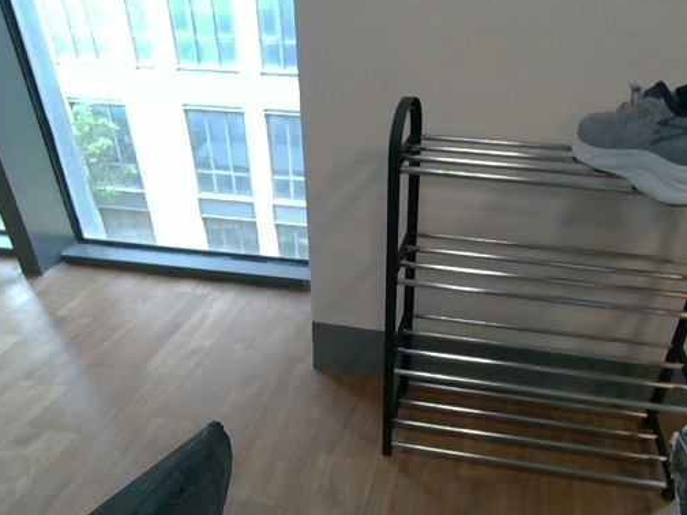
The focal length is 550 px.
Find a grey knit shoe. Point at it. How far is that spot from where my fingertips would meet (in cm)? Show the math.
Where the fingertips would meet: pixel (444, 441), depth ≈ 10.2 cm
Grey knit shoe: pixel (672, 149), depth ≈ 53.2 cm
Ahead = object depth - fingertip depth = 53.2 - 10.2 = 43.0 cm
Right of the fingertips ≈ 26.3 cm
Down from the fingertips ≈ -19.6 cm
Total distance = √(ahead² + right² + down²) = √(43.0² + 26.3² + (-19.6)²) = 54.1 cm
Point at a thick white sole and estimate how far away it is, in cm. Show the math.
Position in the image: (668, 183)
Opposite edges: (647, 193), (654, 154)
Size in pixels = √((654 - 647)² + (193 - 154)²) = 40 px
Physical size ≈ 3.9 cm
Distance from the camera = focal length · physical size / size in pixels = 550 · 3.9 / 40 = 53.6 cm
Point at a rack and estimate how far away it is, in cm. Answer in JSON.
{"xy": [477, 391], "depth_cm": 101.0}
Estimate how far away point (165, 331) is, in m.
1.220
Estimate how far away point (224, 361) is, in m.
1.131
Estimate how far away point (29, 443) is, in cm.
93.6
